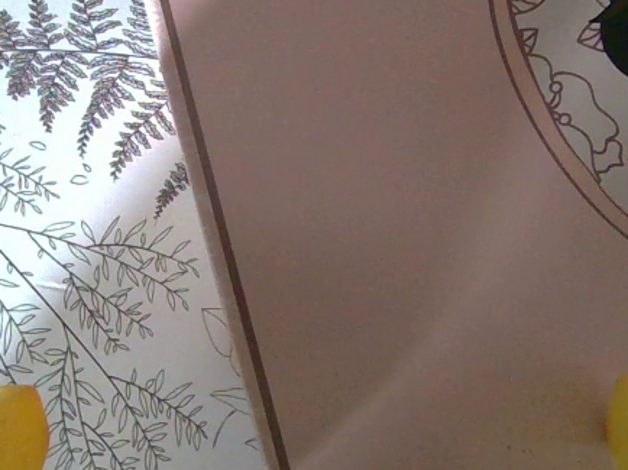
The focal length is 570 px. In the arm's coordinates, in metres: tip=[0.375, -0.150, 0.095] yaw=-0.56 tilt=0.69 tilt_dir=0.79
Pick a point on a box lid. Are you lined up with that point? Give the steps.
Box lid: at (426, 145)
Where the gripper would land, going straight down: (317, 403)
Gap right in the picture ≈ 0.021 m
Gap up in the picture ≈ 0.049 m
Picture right, in the arm's axes = (cos(yaw), sin(yaw)) = (cos(-0.56), sin(-0.56)) = (0.847, -0.531)
Picture up, in the arm's axes = (-sin(yaw), cos(yaw)) = (0.531, 0.847)
Move = gap right · picture right + gap up · picture up = 0.021 · (0.847, -0.531) + 0.049 · (0.531, 0.847) = (0.044, 0.030) m
New position = tip + move = (0.375, -0.150) + (0.044, 0.030) = (0.419, -0.120) m
Length of the move = √(0.044² + 0.030²) = 0.053 m
Lined up (within 0.02 m)? 0.053 ≥ 0.02, so no
